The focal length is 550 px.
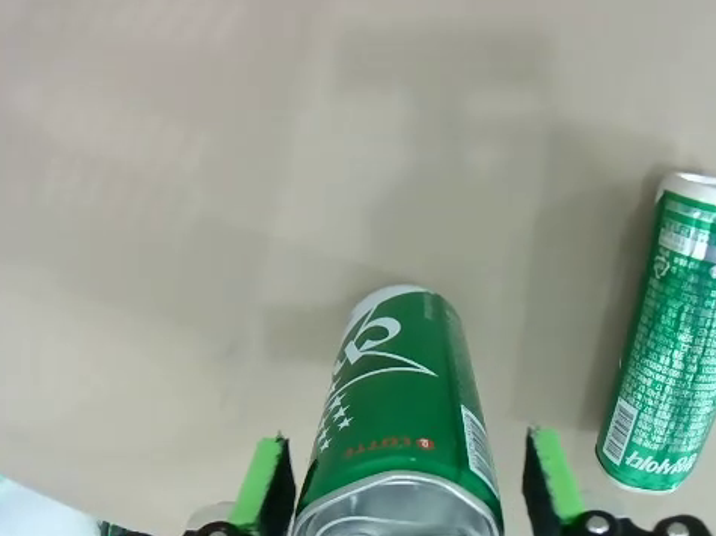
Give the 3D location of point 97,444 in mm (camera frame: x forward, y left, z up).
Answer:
(272, 147, -96)

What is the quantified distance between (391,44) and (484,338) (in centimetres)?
12.7

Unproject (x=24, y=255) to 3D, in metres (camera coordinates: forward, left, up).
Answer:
(0.242, 0.168, 0.008)

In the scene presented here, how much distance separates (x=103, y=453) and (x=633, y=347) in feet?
0.904

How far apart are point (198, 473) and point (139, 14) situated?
225 millimetres

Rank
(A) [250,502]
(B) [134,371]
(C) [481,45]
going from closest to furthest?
(A) [250,502]
(C) [481,45]
(B) [134,371]

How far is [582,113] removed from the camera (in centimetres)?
19.9

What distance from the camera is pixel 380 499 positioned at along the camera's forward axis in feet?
0.337

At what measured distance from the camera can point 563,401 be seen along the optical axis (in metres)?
0.235

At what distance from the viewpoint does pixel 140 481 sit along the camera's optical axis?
27.7 centimetres

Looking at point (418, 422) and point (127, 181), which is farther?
point (127, 181)

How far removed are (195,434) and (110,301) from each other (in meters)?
0.078

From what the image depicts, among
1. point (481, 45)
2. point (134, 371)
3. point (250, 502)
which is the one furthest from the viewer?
point (134, 371)

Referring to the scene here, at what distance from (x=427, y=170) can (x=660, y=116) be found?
0.100 metres

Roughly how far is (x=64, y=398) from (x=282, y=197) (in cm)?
16.8

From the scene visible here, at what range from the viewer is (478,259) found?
0.221m

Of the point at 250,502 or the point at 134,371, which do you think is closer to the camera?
the point at 250,502

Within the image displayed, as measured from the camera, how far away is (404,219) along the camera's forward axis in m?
0.219

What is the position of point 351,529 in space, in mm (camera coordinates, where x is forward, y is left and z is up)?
(105, 2, -54)

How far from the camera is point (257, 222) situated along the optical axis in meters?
0.226

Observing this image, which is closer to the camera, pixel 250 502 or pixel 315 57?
pixel 250 502

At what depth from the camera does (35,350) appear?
0.258 meters

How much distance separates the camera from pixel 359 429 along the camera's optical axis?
120 millimetres
